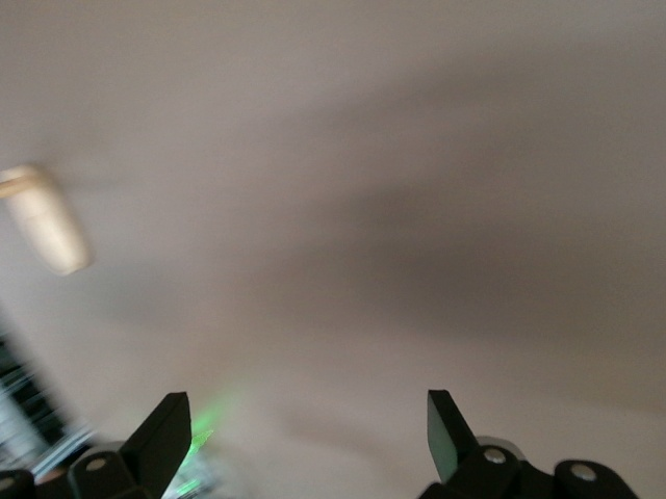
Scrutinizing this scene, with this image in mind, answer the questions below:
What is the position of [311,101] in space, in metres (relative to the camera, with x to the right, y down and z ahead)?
(-0.023, -0.143, 0.384)

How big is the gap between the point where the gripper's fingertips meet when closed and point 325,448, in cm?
55.7

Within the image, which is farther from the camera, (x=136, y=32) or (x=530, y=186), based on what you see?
(x=136, y=32)

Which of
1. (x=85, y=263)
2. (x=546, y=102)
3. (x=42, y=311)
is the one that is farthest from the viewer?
(x=42, y=311)

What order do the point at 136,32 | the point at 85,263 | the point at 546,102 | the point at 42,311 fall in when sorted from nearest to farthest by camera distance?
the point at 546,102 < the point at 136,32 < the point at 85,263 < the point at 42,311

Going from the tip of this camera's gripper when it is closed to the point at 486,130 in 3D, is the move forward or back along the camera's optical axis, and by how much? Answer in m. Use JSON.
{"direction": "forward", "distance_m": 0.158}

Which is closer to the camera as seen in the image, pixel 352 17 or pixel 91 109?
pixel 352 17

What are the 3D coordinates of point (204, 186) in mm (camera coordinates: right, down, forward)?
(-167, -82, 512)

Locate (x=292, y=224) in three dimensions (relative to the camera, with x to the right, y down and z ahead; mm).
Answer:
(-50, -32, 472)

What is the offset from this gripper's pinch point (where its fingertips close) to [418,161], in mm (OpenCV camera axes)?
(86, -141, 200)

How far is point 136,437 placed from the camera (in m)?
0.12

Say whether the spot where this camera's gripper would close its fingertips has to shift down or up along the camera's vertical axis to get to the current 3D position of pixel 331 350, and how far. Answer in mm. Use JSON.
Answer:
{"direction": "down", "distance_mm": 74}

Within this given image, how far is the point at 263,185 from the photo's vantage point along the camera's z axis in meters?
0.46

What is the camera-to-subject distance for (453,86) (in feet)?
1.04

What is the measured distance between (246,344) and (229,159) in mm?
307

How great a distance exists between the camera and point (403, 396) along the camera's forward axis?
51.9 cm

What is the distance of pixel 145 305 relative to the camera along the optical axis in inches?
28.97

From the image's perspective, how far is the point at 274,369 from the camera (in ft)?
2.07

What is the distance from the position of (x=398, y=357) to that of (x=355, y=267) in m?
0.13

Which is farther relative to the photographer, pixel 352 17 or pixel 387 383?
pixel 387 383

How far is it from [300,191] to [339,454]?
44.2 cm

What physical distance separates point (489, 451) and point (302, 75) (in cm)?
35.5

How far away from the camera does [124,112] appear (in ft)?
1.69

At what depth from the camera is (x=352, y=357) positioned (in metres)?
0.53

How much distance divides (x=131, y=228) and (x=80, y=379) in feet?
2.73

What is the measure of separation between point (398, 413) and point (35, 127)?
696 millimetres

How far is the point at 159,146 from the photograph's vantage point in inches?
20.22
